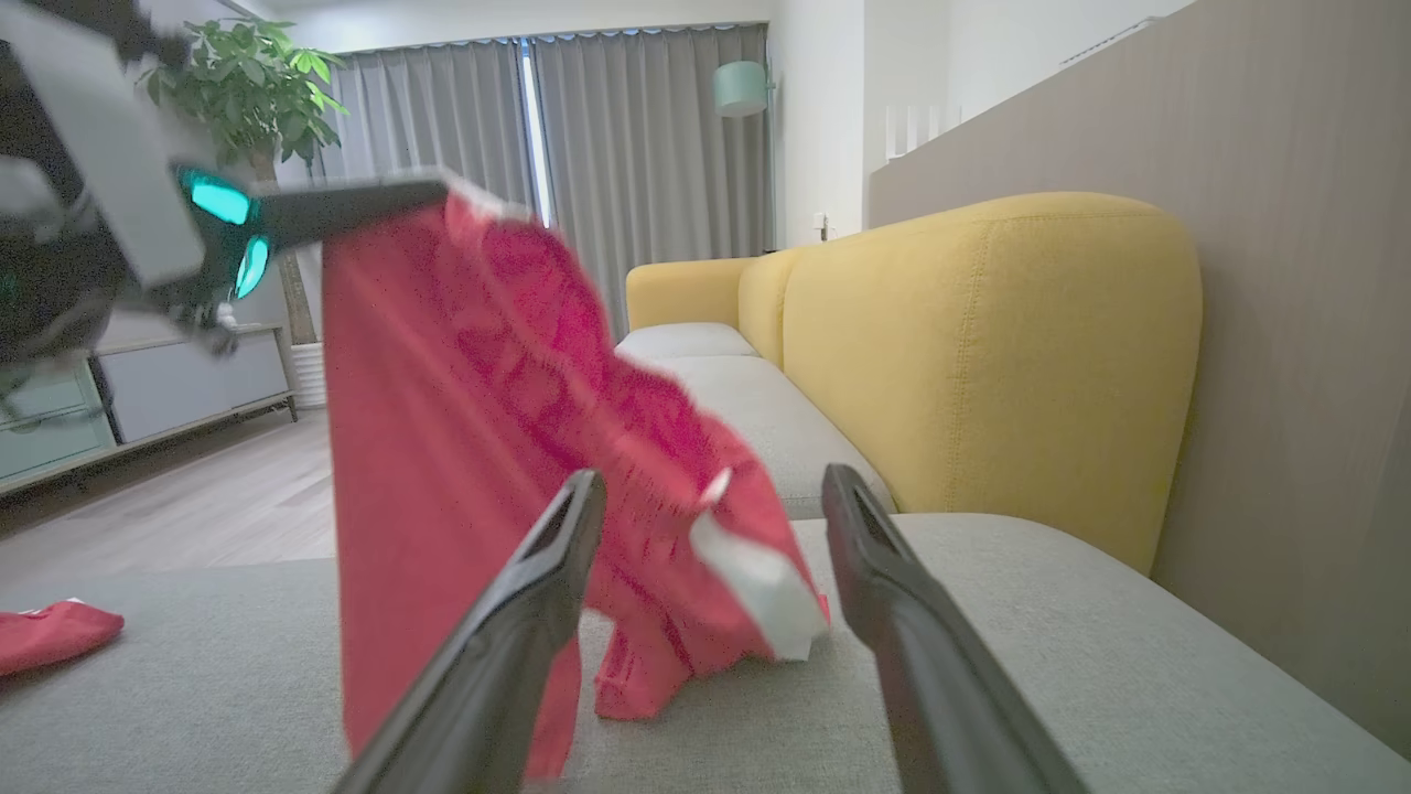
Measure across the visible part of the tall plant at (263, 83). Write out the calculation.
Physical span ≈ 63.3 cm
Opposite edges: (215, 142), (295, 45)
Apparent span = √((295 - 215)² + (142 - 45)²) = 126 px
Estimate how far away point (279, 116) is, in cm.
260.7
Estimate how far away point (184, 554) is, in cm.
137.2
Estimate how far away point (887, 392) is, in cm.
77.3
